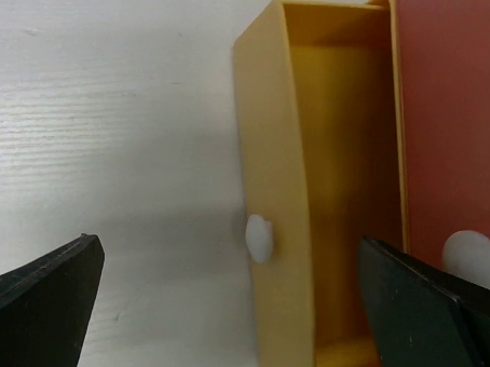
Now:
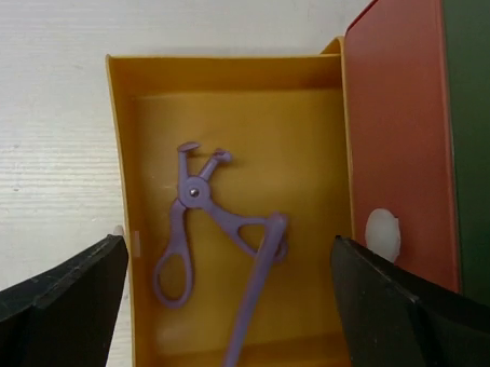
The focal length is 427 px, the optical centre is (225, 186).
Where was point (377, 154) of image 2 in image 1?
[459, 156]
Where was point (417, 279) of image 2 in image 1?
on the gripper
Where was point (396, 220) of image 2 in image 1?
out of view
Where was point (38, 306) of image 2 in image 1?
on the gripper
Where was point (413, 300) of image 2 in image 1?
on the gripper
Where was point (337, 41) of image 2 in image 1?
out of view
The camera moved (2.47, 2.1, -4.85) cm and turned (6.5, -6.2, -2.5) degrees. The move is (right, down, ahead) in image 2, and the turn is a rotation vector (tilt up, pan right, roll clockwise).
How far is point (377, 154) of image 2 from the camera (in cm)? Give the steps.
Match in image 1: (459, 156)
Lens distortion: small
With the camera's turn undone = (459, 156) rotated by (-6.5, 6.2, 2.5) degrees = (523, 216)
Parallax in x = 523 - 377 = 146 px
Pixels from centre = 523 - 225 = 298 px
Depth = (focal length · move right - pixels from centre · move ahead) / parallax = (427 · 2.47 - 298 · (-4.85)) / 146 = (1054.69 - (-1445.3)) / 146 = 2499.99 / 146 = 17.1 cm
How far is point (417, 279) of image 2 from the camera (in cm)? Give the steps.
Match in image 1: it moves with the camera, so can't triangulate
Depth by eye ≈ 9.9 cm
